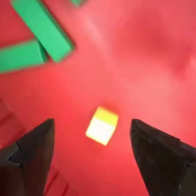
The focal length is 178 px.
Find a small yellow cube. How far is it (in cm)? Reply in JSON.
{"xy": [101, 125], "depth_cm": 22.1}
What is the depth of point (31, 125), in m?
0.30
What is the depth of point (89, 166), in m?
0.29
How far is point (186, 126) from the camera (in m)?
0.22
